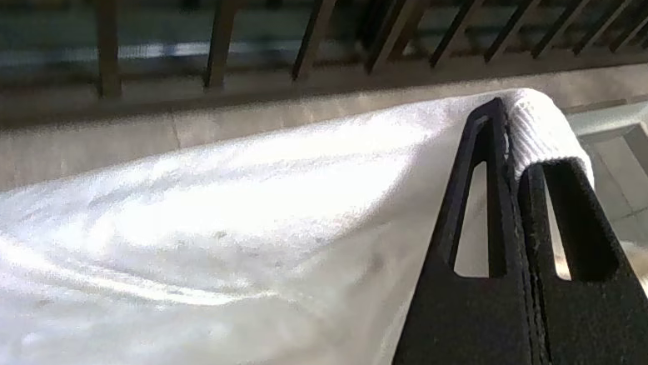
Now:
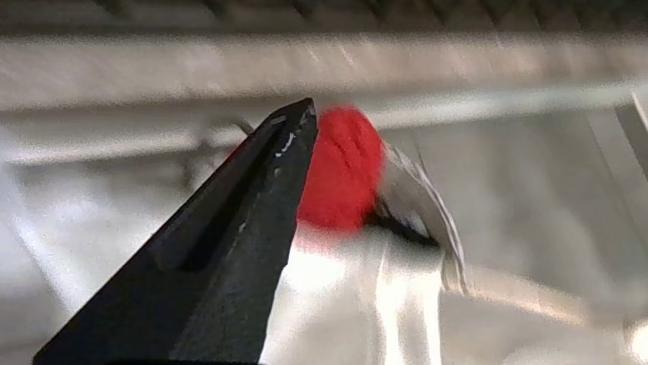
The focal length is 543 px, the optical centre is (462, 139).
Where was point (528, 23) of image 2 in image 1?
[522, 59]
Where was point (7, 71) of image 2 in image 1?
[5, 164]
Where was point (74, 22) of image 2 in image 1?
[67, 108]
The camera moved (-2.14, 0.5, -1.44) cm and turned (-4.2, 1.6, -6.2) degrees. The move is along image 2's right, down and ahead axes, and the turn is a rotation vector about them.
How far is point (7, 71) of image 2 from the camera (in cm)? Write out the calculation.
Match in image 1: (5, 164)
Lens distortion: too large to triangulate
Depth ≈ 66.0 cm
